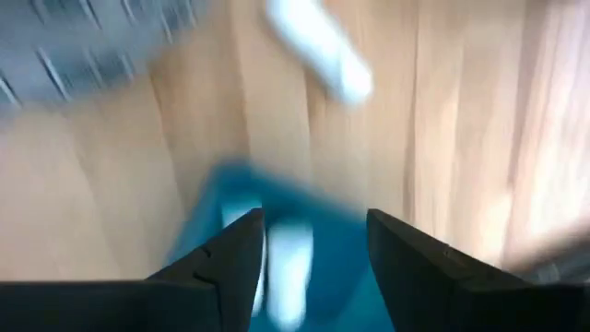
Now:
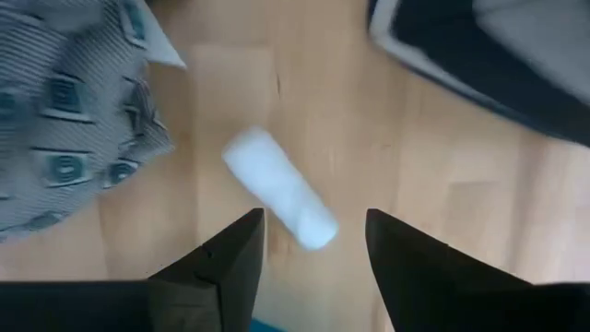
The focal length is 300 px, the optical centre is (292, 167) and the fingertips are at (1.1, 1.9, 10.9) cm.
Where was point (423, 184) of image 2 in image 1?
[440, 46]
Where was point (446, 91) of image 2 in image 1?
out of view
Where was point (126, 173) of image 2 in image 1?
[175, 29]
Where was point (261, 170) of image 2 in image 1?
[298, 23]
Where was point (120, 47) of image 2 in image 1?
out of view
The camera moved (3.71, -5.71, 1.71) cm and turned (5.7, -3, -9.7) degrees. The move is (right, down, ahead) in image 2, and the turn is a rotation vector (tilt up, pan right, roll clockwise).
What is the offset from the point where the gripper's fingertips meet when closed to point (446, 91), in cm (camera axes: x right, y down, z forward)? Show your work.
In image 1: out of view, so can't triangulate
Estimated depth ≈ 19.9 cm
Right of the camera = (x − centre x) × depth / focal length = (446 − 292) × 19.9 / 300 = 10.2 cm
Down from the camera = (y − centre y) × depth / focal length = (91 − 167) × 19.9 / 300 = -5.0 cm
Offset = (right, down, depth) − fingertips = (10.2, -5.0, 19.9) − (1.1, 1.9, 10.9) = (9.1, -6.9, 9.0) cm
Between the fingers? no
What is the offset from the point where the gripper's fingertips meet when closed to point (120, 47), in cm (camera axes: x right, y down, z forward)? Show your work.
In image 1: out of view, so can't triangulate
Estimated depth ≈ 10.7 cm
Right of the camera = (x − centre x) × depth / focal length = (120 − 292) × 10.7 / 300 = -6.1 cm
Down from the camera = (y − centre y) × depth / focal length = (47 − 167) × 10.7 / 300 = -4.3 cm
Offset = (right, down, depth) − fingertips = (-6.1, -4.3, 10.7) − (1.1, 1.9, 10.9) = (-7.2, -6.2, -0.2) cm
Between the fingers? no
